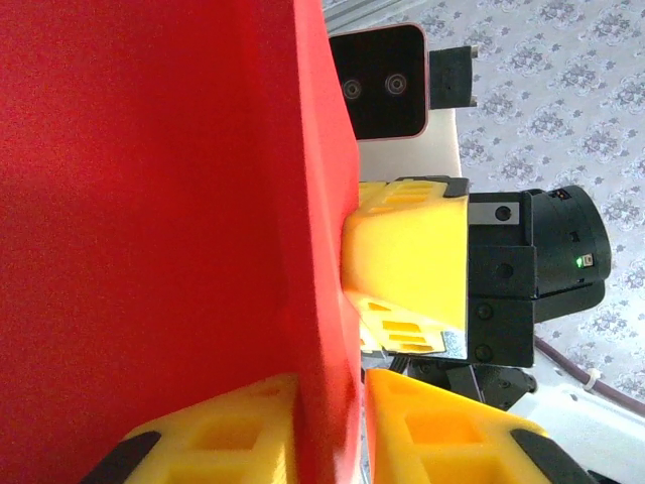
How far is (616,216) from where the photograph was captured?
54.4cm

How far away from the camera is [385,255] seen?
0.09 meters

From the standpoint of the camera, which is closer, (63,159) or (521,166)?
(63,159)

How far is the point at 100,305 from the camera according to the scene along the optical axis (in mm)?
69

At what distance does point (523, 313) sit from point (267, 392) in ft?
0.34

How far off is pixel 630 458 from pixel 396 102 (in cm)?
29.7

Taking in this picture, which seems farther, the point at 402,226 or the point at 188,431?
the point at 402,226

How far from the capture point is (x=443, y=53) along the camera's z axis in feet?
0.50

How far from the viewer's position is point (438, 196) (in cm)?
10.4

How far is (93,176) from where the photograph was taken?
6.6cm

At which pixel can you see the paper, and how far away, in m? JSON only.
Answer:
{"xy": [152, 202], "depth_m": 0.067}

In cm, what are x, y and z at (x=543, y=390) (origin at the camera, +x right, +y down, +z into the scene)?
(14.1, 9.6, 25.5)

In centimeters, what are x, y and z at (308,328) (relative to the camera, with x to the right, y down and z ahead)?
(-0.3, 1.4, 6.5)

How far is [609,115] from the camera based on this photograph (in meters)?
0.56

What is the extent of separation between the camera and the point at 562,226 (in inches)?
8.09

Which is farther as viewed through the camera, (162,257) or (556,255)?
(556,255)

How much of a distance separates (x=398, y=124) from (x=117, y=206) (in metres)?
0.12
